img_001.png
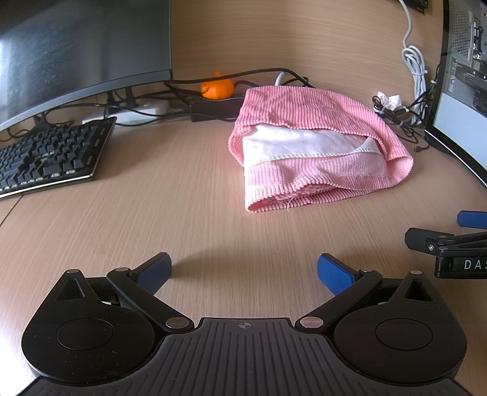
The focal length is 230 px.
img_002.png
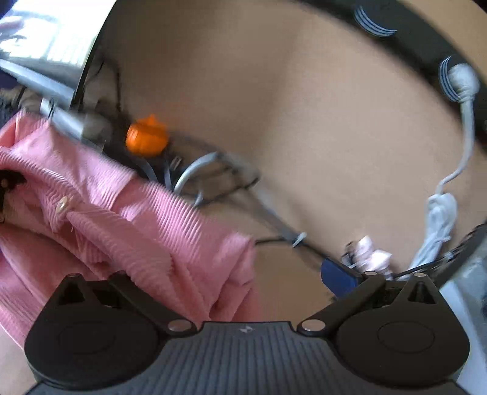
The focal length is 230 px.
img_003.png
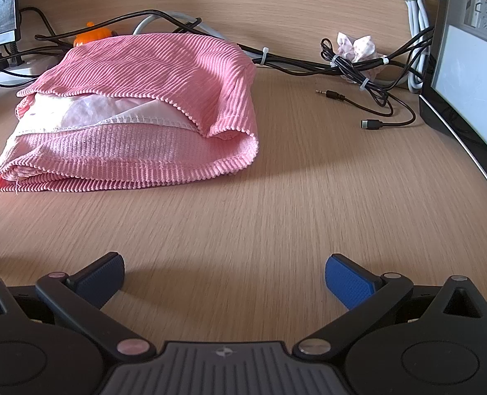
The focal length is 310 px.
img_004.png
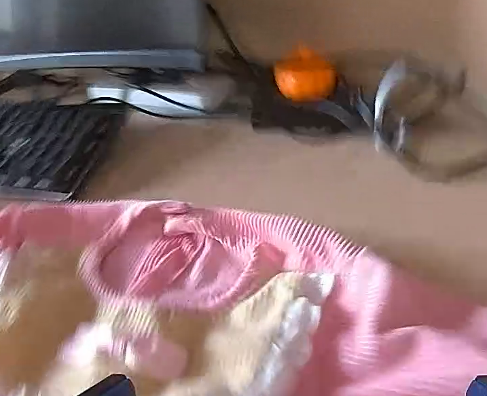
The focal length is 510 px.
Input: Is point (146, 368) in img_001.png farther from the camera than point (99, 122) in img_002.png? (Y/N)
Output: N
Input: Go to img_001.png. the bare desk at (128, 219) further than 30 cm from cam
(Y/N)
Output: N
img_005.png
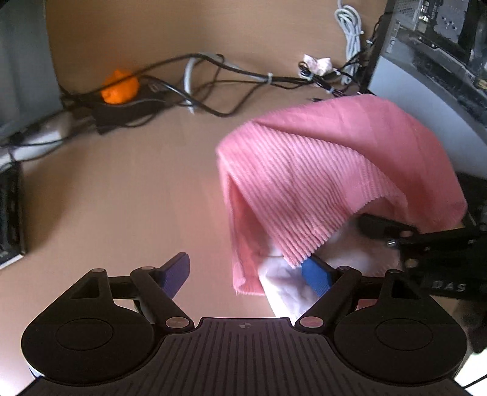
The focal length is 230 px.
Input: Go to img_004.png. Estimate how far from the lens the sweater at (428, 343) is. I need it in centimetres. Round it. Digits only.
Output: 25
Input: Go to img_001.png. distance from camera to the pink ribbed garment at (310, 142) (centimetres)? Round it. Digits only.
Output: 20
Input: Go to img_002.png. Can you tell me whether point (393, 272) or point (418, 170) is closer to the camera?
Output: point (418, 170)
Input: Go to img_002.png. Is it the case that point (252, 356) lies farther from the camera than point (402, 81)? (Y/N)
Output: N
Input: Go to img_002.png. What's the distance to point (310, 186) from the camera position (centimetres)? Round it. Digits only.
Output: 30
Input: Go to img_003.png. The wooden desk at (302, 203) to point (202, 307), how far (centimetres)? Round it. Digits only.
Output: 10
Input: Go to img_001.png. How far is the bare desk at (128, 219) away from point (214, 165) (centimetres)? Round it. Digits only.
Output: 11
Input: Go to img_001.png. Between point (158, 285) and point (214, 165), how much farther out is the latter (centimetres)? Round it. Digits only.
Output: 14
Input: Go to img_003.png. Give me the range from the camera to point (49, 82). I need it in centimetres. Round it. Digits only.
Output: 21
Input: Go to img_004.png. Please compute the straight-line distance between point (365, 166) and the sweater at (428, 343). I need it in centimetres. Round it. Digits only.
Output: 22
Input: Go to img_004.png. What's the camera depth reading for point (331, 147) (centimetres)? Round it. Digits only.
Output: 48
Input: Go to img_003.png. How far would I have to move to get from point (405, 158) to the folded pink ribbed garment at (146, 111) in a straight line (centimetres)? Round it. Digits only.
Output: 22
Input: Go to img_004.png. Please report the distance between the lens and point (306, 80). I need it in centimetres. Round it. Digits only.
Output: 49
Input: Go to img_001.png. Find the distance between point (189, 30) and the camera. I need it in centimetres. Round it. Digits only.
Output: 32
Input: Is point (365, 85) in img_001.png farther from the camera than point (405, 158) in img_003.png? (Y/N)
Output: Y
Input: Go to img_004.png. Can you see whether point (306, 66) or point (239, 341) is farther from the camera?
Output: point (306, 66)
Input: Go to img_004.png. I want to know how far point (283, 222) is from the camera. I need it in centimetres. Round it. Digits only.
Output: 34
